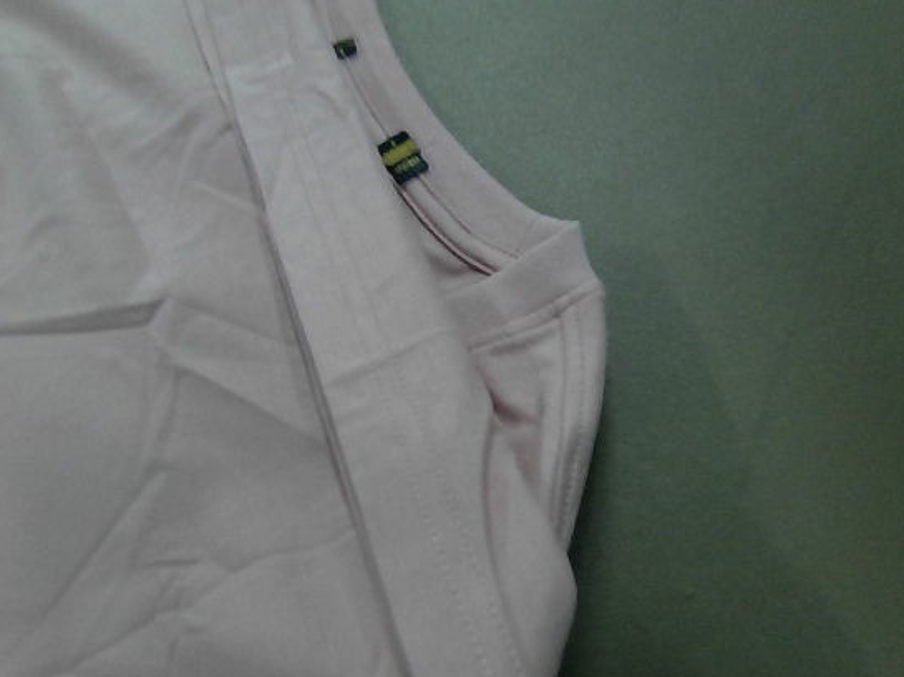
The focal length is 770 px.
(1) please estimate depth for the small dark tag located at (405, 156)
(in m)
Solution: ~0.253 m
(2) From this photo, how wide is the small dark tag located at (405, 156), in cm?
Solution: ~1.3 cm
